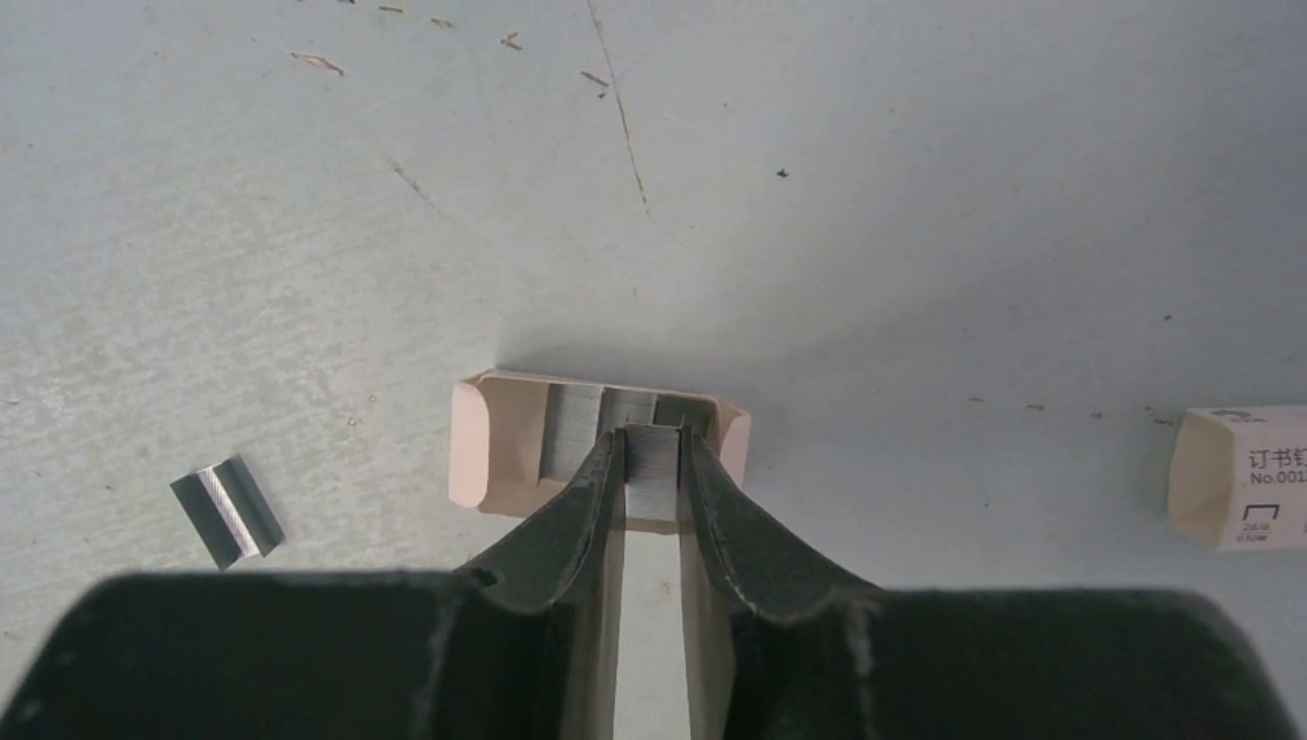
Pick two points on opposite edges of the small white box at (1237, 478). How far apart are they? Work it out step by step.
Real size ≈ 3.2 cm
Edge pixels: (1237, 409), (1237, 549)
Apparent size = 549 − 409 = 140 px
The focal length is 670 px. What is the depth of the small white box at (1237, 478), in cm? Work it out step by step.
Depth = focal length × real size / apparent size = 670 × 3.2 / 140 = 15.3 cm
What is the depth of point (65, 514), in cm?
17.1
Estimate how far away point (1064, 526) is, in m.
0.168
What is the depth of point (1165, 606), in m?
0.033
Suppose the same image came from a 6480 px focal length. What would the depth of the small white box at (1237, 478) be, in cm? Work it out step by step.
Depth = focal length × real size / apparent size = 6480 × 3.2 / 140 = 148.1 cm
